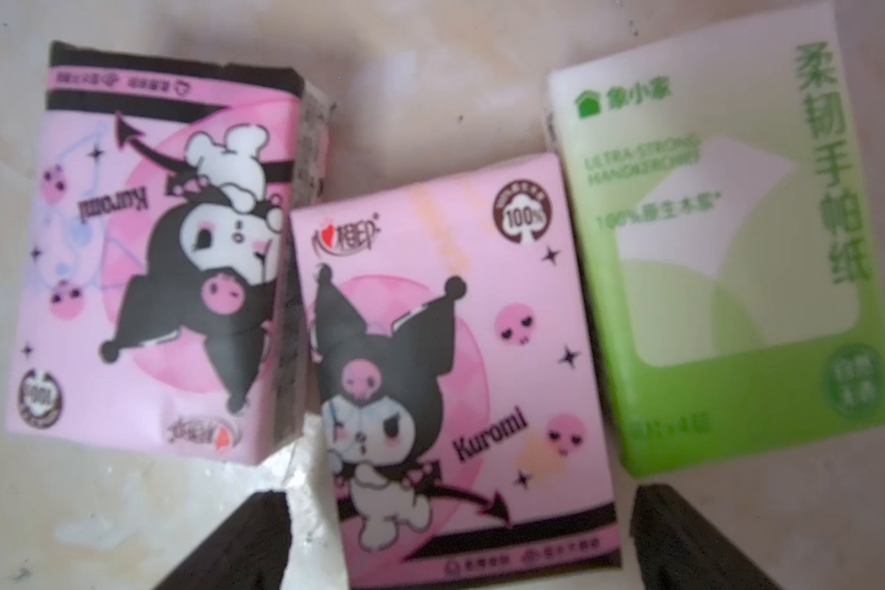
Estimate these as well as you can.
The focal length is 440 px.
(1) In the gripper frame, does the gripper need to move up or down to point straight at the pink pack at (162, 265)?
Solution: Up.
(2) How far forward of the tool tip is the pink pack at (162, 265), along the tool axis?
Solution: 1.3 cm.
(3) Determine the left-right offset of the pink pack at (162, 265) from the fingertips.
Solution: Left: 5.6 cm.
